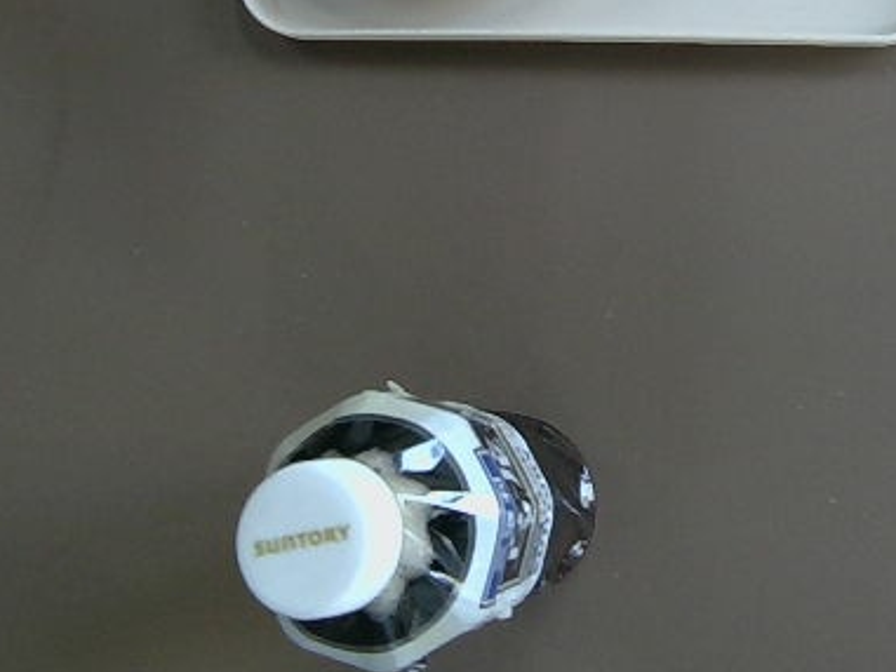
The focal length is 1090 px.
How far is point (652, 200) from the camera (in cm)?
43.5
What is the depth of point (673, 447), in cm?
41.0
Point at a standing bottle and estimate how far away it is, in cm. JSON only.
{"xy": [408, 532], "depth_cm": 23.1}
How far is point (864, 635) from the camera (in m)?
0.38
